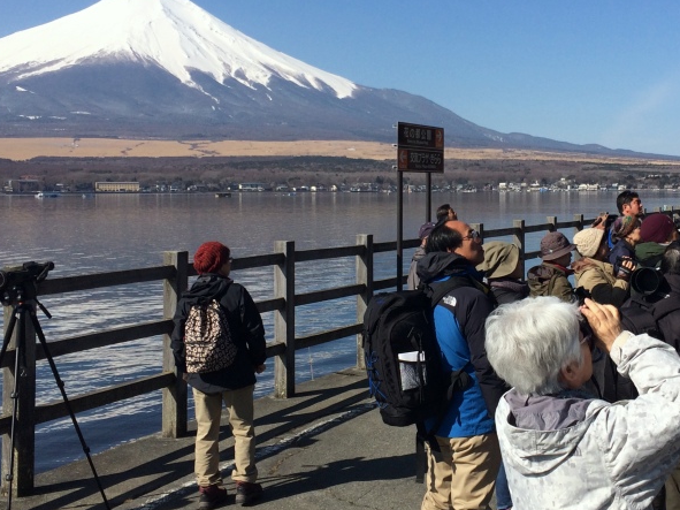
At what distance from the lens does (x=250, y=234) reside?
48849 mm

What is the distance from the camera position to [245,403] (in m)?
5.78

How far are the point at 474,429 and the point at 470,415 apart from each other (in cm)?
7

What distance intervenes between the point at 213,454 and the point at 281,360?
3082 millimetres

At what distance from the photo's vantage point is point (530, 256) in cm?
1331

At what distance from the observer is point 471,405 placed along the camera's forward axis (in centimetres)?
418

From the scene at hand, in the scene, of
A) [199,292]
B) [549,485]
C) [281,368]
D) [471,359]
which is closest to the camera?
[549,485]

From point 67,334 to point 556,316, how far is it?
1533 cm

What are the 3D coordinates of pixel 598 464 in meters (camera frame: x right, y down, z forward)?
(0.73, 0.59, 2.65)

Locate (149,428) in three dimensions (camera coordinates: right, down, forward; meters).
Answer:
(-2.02, 1.84, 9.96)

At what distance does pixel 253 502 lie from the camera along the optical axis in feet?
18.9

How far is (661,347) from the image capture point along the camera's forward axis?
8.88 feet

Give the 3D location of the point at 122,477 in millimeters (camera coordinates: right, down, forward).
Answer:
(-1465, 1496, 6356)

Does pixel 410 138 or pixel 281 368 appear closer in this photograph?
pixel 281 368

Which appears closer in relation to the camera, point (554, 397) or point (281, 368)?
point (554, 397)

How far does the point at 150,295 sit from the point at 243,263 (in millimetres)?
15503

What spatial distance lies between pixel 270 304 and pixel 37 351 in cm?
255

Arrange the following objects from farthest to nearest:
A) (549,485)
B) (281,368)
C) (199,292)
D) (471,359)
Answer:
(281,368), (199,292), (471,359), (549,485)

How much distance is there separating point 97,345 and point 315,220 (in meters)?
57.1

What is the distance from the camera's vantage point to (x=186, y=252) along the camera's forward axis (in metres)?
7.36

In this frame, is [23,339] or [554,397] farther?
[23,339]

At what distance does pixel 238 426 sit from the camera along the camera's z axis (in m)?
5.78

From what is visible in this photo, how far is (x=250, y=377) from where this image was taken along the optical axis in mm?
5736
